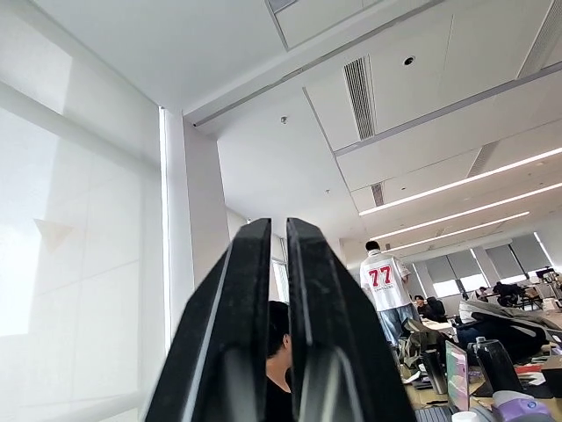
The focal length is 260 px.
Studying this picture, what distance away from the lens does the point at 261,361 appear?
0.06 meters

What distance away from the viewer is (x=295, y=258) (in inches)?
2.71

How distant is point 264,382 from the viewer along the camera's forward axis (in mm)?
61

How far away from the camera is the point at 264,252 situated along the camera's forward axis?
0.237 ft

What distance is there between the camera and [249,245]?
73 mm

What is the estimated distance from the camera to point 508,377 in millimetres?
922

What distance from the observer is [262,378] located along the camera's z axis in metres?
0.06
